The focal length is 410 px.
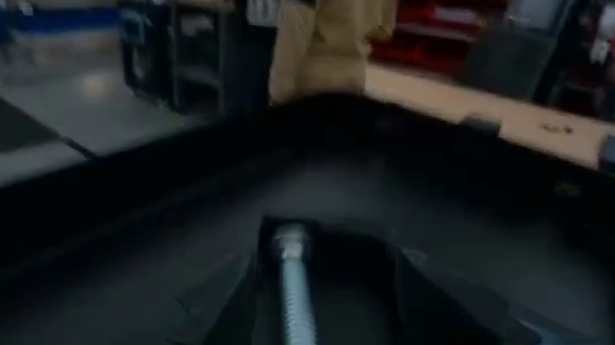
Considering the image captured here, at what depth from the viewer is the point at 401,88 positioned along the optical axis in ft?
7.228

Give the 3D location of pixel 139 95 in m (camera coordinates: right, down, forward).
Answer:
(-1.492, -0.684, 3.574)

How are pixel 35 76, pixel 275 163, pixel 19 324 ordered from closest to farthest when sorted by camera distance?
pixel 19 324 < pixel 275 163 < pixel 35 76

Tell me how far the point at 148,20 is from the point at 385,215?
11.388 feet

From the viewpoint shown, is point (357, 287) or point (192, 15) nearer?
point (357, 287)

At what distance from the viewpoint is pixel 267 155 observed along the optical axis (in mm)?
290

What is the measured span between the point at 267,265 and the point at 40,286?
0.099 m

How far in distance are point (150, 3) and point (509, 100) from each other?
2.669 m

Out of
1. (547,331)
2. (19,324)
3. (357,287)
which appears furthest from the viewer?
(357,287)

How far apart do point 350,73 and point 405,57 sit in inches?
79.00

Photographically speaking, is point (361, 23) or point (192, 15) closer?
point (361, 23)

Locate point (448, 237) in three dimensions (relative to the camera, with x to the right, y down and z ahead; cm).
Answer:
(8.0, 3.7, 23.6)

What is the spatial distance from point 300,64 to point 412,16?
2.149 meters

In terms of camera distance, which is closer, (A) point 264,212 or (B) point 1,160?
(A) point 264,212

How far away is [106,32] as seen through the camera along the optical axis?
12.886 ft

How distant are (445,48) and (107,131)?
260.7cm

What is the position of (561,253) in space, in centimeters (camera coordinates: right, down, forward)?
(14.2, 4.6, 23.2)

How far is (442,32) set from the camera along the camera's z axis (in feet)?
10.567

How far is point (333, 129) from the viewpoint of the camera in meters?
0.331

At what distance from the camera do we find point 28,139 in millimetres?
2592

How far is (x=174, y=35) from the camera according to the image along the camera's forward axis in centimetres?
319.5

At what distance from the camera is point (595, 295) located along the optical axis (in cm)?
20.3

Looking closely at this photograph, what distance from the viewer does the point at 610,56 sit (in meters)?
2.132
